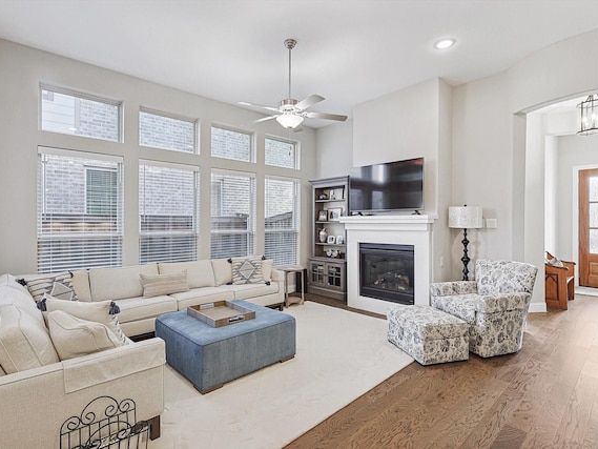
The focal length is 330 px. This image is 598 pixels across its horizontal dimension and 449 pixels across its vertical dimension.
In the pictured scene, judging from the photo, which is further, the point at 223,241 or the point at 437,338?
the point at 223,241

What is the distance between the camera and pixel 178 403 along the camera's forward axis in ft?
8.29

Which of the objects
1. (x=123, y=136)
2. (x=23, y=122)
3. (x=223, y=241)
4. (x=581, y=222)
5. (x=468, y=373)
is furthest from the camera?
(x=581, y=222)

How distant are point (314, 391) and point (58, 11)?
4200mm

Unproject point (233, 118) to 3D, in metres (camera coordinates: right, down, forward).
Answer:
(-1.10, -1.80, 5.55)

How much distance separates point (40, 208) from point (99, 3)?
2342 millimetres

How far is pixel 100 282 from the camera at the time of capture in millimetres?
3874

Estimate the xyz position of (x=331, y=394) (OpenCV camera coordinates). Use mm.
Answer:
(264, 1377, 2653)

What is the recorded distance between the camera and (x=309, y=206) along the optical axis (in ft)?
22.2

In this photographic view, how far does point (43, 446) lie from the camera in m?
1.70

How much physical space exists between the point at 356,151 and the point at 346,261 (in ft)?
6.25

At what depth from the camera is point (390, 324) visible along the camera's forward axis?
3.77m

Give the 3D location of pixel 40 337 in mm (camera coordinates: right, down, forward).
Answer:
(-1469, 639, 1860)

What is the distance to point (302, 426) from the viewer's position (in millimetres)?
2248

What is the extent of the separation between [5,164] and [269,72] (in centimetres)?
325

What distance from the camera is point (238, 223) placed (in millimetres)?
5706

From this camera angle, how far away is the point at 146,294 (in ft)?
13.2

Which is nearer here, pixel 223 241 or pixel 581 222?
pixel 223 241

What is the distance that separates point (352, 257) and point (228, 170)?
8.34ft

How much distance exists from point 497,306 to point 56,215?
503 cm

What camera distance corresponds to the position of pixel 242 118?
223 inches

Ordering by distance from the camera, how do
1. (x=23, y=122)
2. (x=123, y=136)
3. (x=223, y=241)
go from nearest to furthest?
(x=23, y=122), (x=123, y=136), (x=223, y=241)
